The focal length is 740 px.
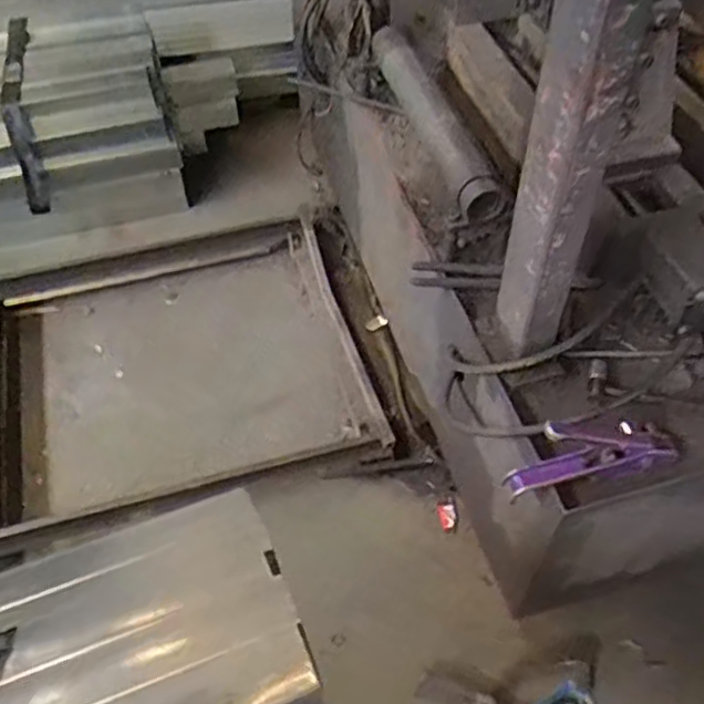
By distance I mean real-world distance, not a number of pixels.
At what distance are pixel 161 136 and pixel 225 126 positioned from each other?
0.24 metres

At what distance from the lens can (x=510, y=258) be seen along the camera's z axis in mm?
1121

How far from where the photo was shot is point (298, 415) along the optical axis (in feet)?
5.57

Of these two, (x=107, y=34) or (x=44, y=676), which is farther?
(x=107, y=34)

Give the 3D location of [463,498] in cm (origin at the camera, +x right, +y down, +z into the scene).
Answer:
(23.3, 30.7, 154.7)

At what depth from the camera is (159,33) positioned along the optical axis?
262.3 centimetres

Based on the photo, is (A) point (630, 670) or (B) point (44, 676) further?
(A) point (630, 670)

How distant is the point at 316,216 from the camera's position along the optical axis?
80.28 inches

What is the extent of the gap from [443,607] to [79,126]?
1647 mm

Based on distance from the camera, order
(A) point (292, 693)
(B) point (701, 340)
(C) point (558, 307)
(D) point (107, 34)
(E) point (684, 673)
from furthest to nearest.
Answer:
1. (D) point (107, 34)
2. (E) point (684, 673)
3. (B) point (701, 340)
4. (C) point (558, 307)
5. (A) point (292, 693)

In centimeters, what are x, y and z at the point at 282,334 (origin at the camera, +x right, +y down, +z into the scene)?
(-18.1, -4.5, 194.3)

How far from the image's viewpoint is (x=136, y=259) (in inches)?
84.29

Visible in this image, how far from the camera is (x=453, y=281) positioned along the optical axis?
1316mm

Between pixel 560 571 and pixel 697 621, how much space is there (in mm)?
418

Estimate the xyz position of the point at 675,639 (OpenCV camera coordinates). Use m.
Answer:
(0.620, 0.550, 1.416)

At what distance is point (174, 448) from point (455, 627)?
2.470 feet

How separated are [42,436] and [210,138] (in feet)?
3.45

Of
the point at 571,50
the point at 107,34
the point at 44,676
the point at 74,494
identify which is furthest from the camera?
the point at 107,34

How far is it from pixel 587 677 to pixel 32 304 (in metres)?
1.59

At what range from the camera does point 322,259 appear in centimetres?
204.8

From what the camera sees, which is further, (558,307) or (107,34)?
(107,34)

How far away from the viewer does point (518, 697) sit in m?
1.33

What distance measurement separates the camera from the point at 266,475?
5.018 feet
